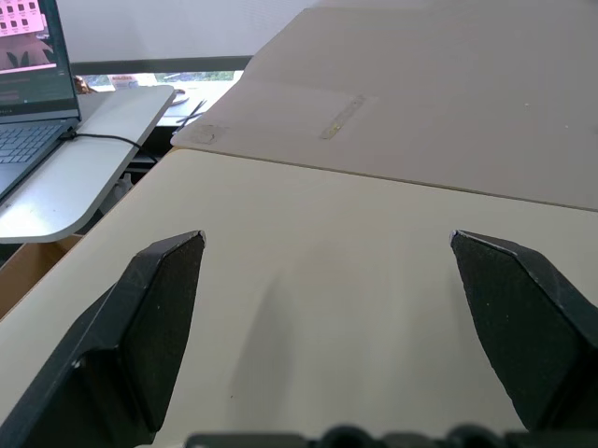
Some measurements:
distance from camera to the spot at pixel column 366, row 336 ... 5.3 inches
the spot at pixel column 100, row 113 compared to the spot at pixel column 230, row 409, nearer ... the spot at pixel column 230, row 409
the spot at pixel column 357, row 268 distance from lens ... 6.3 inches
camera depth of the spot at pixel column 543, row 204 ... 7.2 inches
nearest pick (the spot at pixel column 254, row 335, the spot at pixel column 351, row 154) ... the spot at pixel column 254, row 335
